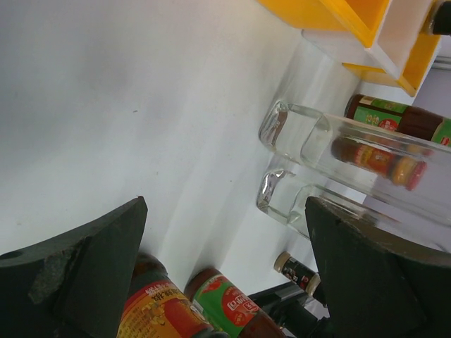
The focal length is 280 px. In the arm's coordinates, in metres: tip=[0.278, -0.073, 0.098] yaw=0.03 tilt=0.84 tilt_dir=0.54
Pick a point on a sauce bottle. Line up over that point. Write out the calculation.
Sauce bottle: at (227, 308)
Spot straight below the gripper: (141, 152)
Gap right in the image ≈ 0.042 m
Gap up in the image ≈ -0.179 m
Image right, in the arm's axes = (cos(yaw), sin(yaw)) = (cos(0.03), sin(0.03)) = (1.000, 0.030)
Image up, in the arm's axes = (-sin(yaw), cos(yaw)) = (-0.030, 1.000)
Move = gap right * image right + gap up * image up = 0.042 * (1.000, 0.030) + (-0.179) * (-0.030, 1.000) = (0.047, -0.178) m
New position = tip + move = (0.278, -0.073) + (0.047, -0.178) = (0.325, -0.251) m
Length of the move = sqrt(0.047^2 + (-0.178)^2) = 0.184 m
Lined up before the move (within 0.02 m)? 0.184 >= 0.02, so no
